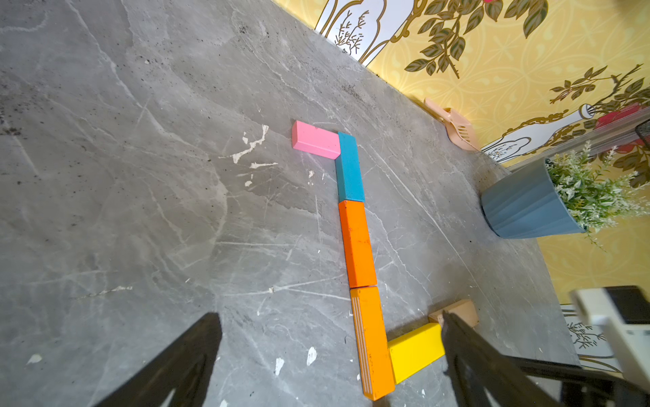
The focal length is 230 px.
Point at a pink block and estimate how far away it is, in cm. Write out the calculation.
Pixel: (315, 140)
Edge pixels: (292, 133), (340, 148)
Apparent size = sqrt((340 - 292)^2 + (148 - 133)^2) = 50 px
True size: about 6.2 cm
Depth = focal length * true size / apparent size = 230 * 6.2 / 50 = 28.5 cm
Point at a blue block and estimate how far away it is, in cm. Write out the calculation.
Pixel: (348, 170)
Edge pixels: (344, 133), (352, 200)
Apparent size = sqrt((352 - 344)^2 + (200 - 133)^2) = 67 px
True size: about 8.8 cm
Depth = focal length * true size / apparent size = 230 * 8.8 / 67 = 30.2 cm
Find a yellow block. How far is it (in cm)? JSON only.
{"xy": [416, 349], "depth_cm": 24.2}
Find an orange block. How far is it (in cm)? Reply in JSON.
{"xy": [377, 382], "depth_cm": 20.6}
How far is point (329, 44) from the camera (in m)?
0.388
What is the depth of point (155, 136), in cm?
19.0
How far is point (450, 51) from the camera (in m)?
0.434
